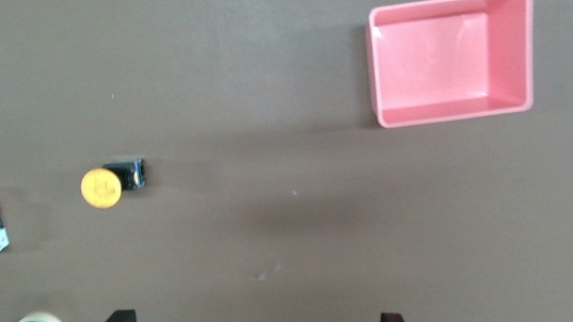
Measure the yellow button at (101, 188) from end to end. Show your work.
True size ~ 3.8 cm
Edge pixels: (81, 188), (121, 188)
Size in the image = 121 - 81 = 40 px
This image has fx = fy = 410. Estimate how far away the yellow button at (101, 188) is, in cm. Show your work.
Depth = focal length * true size / size in the image = 410 * 3.8 / 40 = 39.0 cm
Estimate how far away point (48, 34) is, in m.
0.44
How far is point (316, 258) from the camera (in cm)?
49.9
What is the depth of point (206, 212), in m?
0.48
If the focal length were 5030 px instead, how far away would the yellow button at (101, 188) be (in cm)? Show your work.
Depth = focal length * true size / size in the image = 5030 * 3.8 / 40 = 477.9 cm
